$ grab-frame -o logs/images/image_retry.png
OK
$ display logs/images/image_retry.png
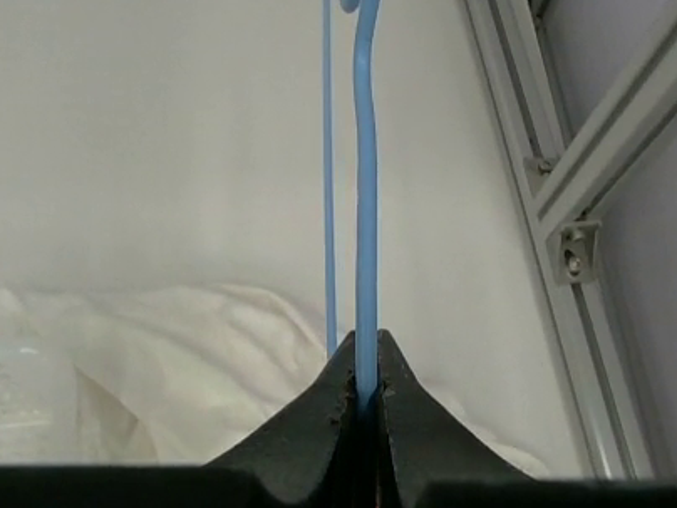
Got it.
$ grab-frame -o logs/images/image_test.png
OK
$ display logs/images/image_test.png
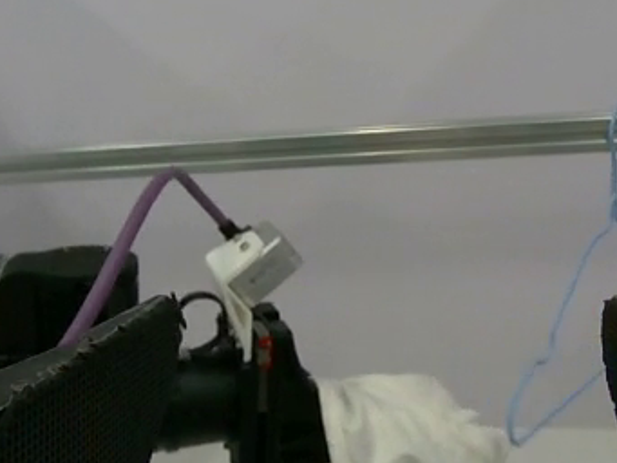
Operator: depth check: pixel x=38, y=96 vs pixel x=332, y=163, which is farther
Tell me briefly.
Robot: I think pixel x=38, y=96.
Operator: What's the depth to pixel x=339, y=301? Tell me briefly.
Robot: It's roughly 102.5 cm from the lens.
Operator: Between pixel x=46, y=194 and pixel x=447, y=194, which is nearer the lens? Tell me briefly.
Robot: I'd say pixel x=447, y=194.
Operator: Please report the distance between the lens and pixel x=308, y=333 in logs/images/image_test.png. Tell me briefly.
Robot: Roughly 105.7 cm.
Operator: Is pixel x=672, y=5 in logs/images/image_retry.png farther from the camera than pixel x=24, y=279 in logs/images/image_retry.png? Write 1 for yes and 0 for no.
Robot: 0
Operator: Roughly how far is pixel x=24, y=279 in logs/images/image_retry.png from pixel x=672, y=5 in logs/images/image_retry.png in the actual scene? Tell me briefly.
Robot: Around 51.6 cm, point to point.
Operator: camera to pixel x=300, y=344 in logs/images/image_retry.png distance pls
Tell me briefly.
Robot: The depth is 51.6 cm.
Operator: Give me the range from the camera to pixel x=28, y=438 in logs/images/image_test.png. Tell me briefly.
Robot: Roughly 9.7 cm.
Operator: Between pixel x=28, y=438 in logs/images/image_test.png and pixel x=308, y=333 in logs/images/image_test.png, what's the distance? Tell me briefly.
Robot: roughly 96.9 cm
